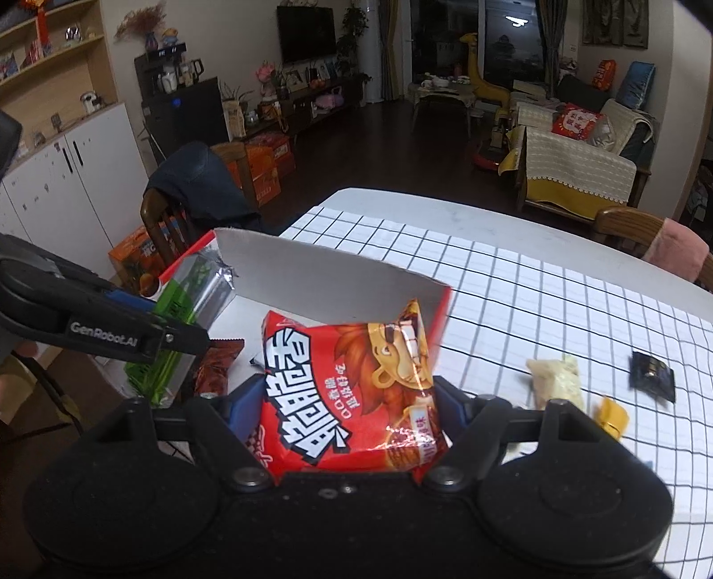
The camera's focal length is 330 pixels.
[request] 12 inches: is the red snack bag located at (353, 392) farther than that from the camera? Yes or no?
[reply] no
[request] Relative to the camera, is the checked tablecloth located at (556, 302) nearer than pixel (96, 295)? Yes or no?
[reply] no
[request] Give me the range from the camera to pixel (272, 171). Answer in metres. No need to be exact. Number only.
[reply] 2.05
